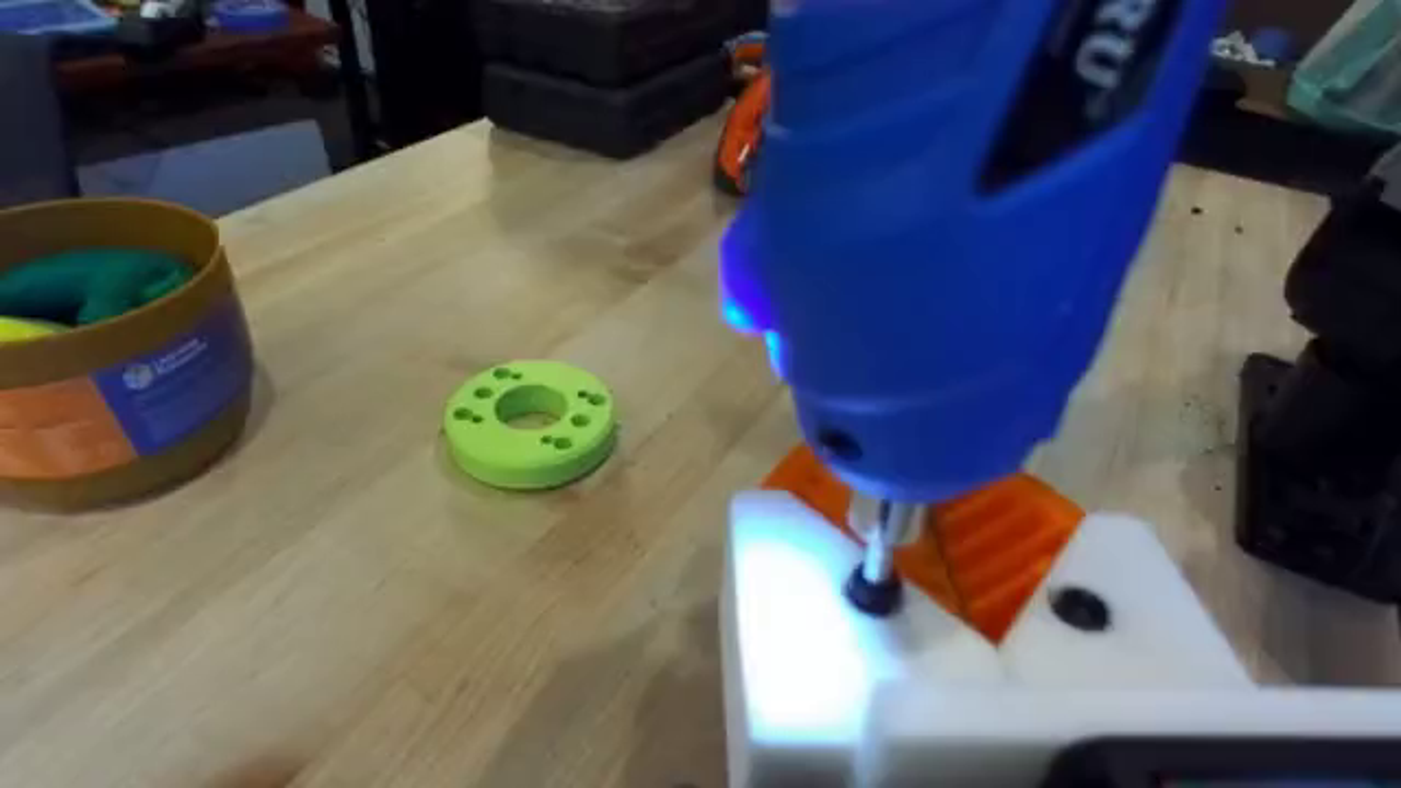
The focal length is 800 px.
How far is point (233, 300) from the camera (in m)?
0.39
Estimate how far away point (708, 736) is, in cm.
30.1
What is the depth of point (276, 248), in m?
0.57
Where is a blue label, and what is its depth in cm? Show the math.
Position in the image: (171, 386)
Opposite edges: (117, 418), (248, 348)
Size in the image = sqrt((248 - 117)**2 + (418 - 348)**2) = 149 px
True size ~ 6.8 cm
Distance = focal length * true size / size in the image = 800 * 6.8 / 149 = 36.5 cm
